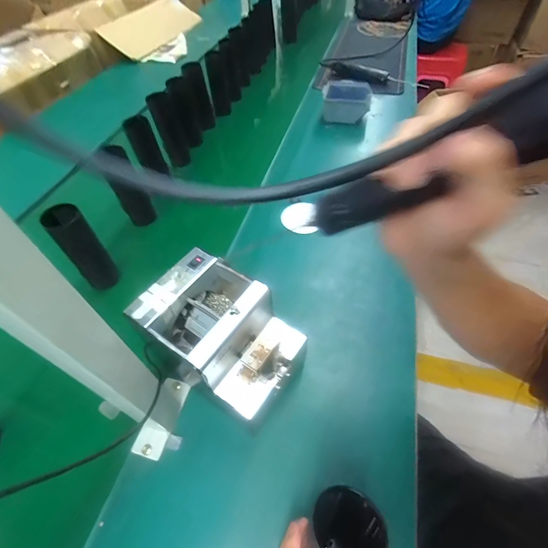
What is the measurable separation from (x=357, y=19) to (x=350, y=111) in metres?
1.032

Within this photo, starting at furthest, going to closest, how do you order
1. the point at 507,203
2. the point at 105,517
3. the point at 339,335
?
the point at 339,335
the point at 105,517
the point at 507,203

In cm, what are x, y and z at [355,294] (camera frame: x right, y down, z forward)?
(14.1, 3.6, 55.2)

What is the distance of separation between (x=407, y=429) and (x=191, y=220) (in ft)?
2.775

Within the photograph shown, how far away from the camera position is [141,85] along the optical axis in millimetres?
1342

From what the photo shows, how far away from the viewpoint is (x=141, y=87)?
1337mm

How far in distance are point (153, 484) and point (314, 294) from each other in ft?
1.137

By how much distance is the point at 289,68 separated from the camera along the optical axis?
1.472 meters

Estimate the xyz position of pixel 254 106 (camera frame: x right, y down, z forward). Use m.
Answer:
(-0.073, -0.636, 1.207)

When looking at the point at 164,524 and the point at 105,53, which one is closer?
the point at 164,524

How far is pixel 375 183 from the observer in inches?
8.20

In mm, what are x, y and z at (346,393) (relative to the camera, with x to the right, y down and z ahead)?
(103, 170, 449)

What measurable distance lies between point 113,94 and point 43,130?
30.5 centimetres

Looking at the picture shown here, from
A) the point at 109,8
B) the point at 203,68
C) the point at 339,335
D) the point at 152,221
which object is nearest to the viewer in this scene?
the point at 339,335

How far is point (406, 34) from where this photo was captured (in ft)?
4.767

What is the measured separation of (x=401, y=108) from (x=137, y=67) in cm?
112.4

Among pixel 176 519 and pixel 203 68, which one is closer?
pixel 176 519

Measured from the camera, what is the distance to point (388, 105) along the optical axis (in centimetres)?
104.2

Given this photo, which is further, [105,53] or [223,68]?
[105,53]

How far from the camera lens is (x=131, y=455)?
1.314ft

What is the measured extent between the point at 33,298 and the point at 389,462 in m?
0.421

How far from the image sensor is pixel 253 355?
37.2cm

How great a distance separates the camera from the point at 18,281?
0.596 feet
